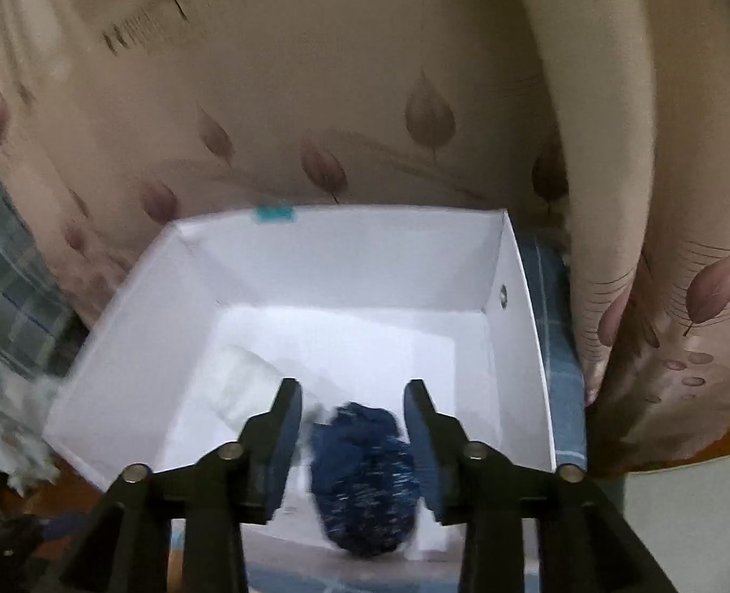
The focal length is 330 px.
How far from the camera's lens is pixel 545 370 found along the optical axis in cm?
24.9

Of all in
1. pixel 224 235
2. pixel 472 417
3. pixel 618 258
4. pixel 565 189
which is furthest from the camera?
pixel 565 189

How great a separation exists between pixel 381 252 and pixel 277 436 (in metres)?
0.203

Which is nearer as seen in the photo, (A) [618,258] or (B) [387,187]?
(A) [618,258]

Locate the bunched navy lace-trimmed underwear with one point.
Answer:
(364, 481)

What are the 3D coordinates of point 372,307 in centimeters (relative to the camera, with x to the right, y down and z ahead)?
(0.7, 1.1, 31.7)

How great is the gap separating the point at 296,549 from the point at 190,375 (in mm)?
192

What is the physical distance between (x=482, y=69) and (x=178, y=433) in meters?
0.426

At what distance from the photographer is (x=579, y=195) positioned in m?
0.165

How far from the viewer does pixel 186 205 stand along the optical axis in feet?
1.568

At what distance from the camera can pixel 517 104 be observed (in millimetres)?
249

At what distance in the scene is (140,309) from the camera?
228mm

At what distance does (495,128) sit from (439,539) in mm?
355

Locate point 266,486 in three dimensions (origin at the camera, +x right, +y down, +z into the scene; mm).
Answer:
(-23, 45, 66)

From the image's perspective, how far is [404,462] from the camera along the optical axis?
0.184m

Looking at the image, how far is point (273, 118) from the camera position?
34.8 centimetres

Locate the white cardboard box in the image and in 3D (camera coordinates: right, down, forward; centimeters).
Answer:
(343, 267), at (-1.9, -2.5, 28.5)

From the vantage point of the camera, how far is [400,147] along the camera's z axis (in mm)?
341

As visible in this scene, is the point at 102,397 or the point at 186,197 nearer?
the point at 102,397
